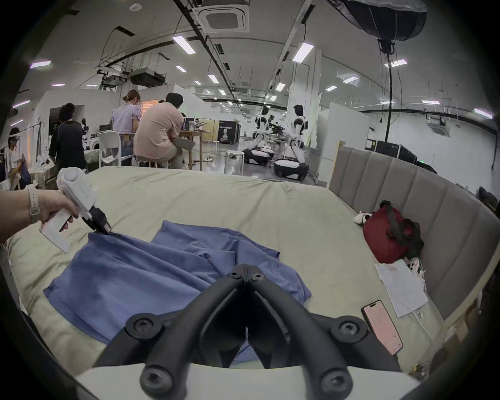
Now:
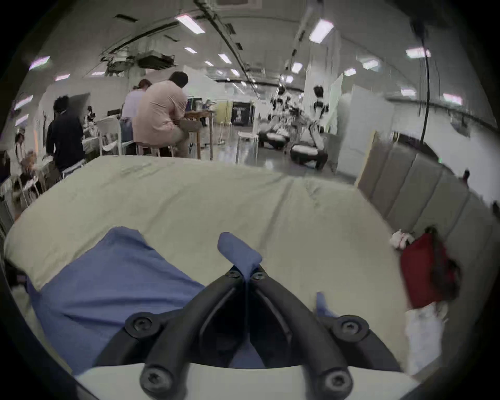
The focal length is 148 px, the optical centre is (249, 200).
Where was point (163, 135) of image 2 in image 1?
[162, 151]
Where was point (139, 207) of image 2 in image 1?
[157, 201]
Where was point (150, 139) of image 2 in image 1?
[150, 154]
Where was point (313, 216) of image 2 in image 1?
[291, 207]
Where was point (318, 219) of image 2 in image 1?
[294, 209]
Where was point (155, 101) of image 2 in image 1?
[157, 120]
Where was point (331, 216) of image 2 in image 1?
[305, 207]
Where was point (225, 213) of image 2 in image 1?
[224, 204]
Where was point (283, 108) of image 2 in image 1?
[266, 126]
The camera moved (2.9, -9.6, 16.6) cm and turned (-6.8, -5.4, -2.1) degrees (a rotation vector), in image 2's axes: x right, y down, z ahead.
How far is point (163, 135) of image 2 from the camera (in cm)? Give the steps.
In image 1: (162, 151)
Lens distortion: too large to triangulate
Depth by eye ≈ 105.6 cm
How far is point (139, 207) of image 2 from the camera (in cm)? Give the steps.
In image 1: (157, 201)
Lens distortion: too large to triangulate
Depth by eye ≈ 38.8 cm
